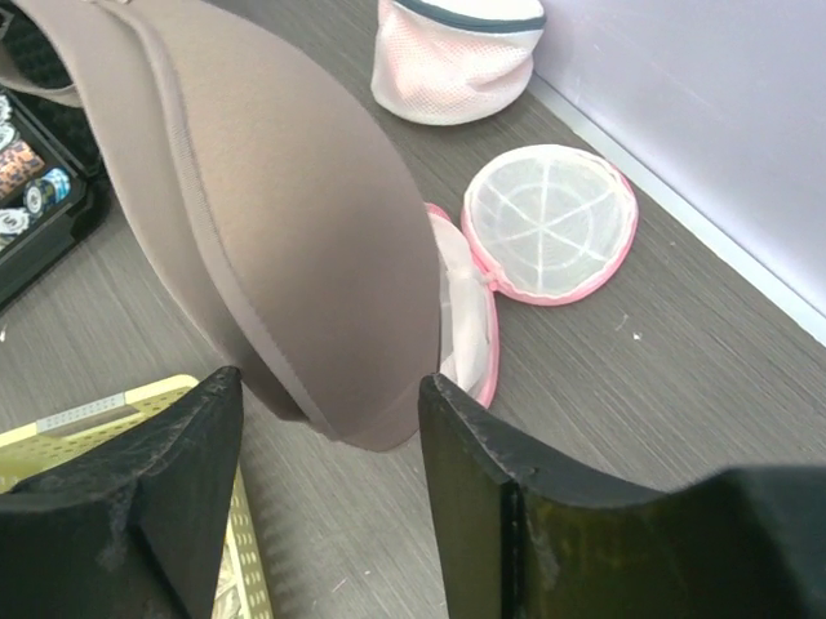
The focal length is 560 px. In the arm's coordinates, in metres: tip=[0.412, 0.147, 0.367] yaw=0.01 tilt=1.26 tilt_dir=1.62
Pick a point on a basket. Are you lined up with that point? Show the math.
Basket: pixel (44, 444)
Going straight down, the gripper lands at: (329, 384)
Error right in the image ≈ -0.284 m
Error up in the image ≈ 0.038 m (measured parallel to the ground, though from here the point appears below the landing spot)
Image right, in the arm's axes = (cos(yaw), sin(yaw)) = (cos(0.01), sin(0.01)) = (1.000, 0.010)
Image up, in the arm's axes = (-sin(yaw), cos(yaw)) = (-0.010, 1.000)
Move = error right · image right + error up · image up = -0.284 · (1.000, 0.010) + 0.038 · (-0.010, 1.000) = (-0.284, 0.035) m
Goal = tip + move = (0.412, 0.147) + (-0.284, 0.035) = (0.128, 0.182) m
Length of the move = √((-0.284)² + 0.035²) = 0.286 m
Lined up (within 0.02 m)? 0.286 ≥ 0.02, so no
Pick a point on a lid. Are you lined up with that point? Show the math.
Lid: pixel (550, 213)
Going straight down, the gripper lands at: (329, 384)
Error right in the image ≈ 0.167 m
Error up in the image ≈ 0.249 m
Image right, in the arm's axes = (cos(yaw), sin(yaw)) = (cos(0.01), sin(0.01)) = (1.000, 0.010)
Image up, in the arm's axes = (-sin(yaw), cos(yaw)) = (-0.010, 1.000)
Move = error right · image right + error up · image up = 0.167 · (1.000, 0.010) + 0.249 · (-0.010, 1.000) = (0.165, 0.251) m
Goal = tip + move = (0.412, 0.147) + (0.165, 0.251) = (0.577, 0.398) m
Length of the move = √(0.165² + 0.251²) = 0.300 m
Lined up (within 0.02 m)? 0.300 ≥ 0.02, so no
